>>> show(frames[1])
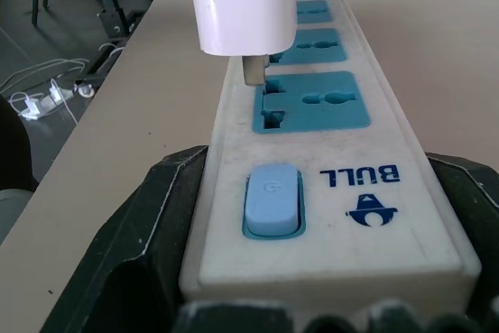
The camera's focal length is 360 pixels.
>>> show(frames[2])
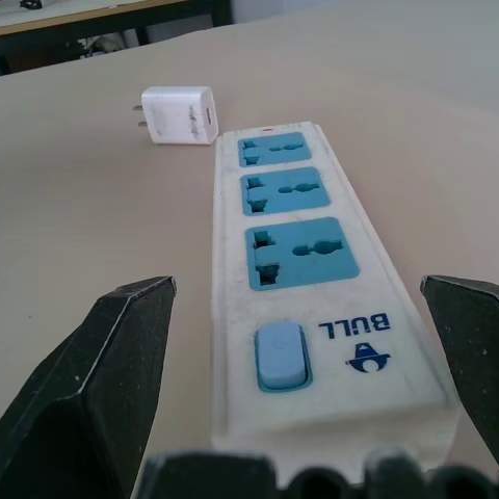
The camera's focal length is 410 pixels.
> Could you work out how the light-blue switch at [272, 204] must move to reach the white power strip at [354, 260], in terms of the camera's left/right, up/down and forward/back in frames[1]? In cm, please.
right 1.5, down 0.9, back 0.8
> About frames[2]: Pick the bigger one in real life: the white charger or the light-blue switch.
white charger
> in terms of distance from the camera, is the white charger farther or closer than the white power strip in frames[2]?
farther
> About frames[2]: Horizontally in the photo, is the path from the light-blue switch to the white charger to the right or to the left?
left
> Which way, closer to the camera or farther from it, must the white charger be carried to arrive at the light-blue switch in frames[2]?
closer
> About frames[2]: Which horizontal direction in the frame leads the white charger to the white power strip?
right
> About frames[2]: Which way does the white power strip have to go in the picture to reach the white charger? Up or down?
up
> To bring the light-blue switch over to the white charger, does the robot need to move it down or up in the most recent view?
up
